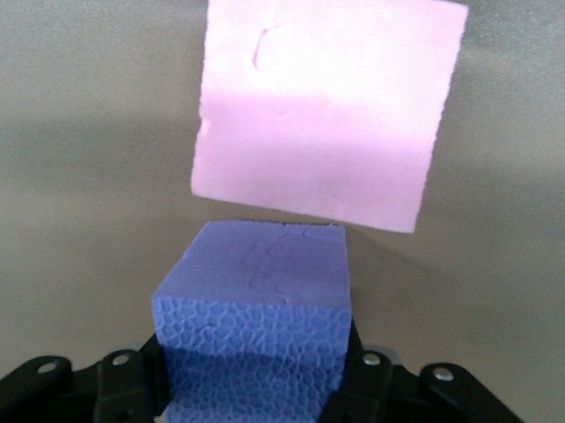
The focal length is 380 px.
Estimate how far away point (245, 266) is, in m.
0.13
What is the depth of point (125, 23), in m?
0.15
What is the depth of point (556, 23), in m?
0.14
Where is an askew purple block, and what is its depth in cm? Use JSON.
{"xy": [251, 309], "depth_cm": 11.0}
